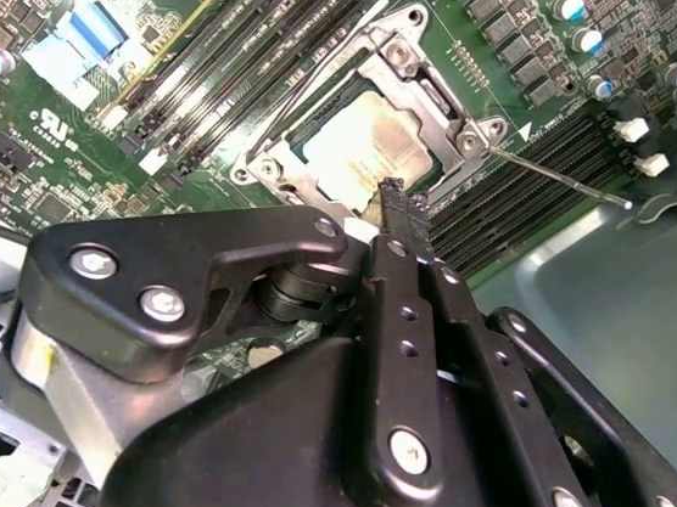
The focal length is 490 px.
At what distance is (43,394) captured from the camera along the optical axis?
0.08 m

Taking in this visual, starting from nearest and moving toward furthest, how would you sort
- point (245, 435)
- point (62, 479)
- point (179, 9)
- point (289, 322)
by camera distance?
point (245, 435) < point (289, 322) < point (179, 9) < point (62, 479)

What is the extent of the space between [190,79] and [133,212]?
2.61 inches

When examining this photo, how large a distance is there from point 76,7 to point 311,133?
0.09 meters

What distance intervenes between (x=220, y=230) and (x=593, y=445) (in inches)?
3.33

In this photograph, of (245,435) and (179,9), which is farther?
(179,9)

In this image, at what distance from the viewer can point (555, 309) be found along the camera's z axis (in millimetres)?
202

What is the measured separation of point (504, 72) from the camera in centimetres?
18.6

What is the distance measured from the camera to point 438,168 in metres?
0.20

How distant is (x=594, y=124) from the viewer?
0.641 ft

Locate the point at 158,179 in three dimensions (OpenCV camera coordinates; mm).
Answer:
(-77, -32, 210)

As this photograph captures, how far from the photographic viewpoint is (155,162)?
18.7 centimetres

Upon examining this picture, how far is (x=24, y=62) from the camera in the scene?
18.4cm

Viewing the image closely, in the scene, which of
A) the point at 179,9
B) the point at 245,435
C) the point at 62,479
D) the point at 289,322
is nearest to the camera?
the point at 245,435

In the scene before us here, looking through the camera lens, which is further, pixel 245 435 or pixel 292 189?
pixel 292 189

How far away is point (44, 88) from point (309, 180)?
0.356ft

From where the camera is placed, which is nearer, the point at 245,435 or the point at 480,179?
the point at 245,435

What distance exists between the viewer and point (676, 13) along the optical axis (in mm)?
175

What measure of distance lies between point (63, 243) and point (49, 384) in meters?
0.02

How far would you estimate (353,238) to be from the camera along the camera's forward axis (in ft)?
0.42

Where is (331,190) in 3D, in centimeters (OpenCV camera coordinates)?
(-0.3, -2.7, 20.5)

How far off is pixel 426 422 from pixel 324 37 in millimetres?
152

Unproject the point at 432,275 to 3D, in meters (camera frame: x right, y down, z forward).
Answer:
(0.023, 0.005, 0.118)
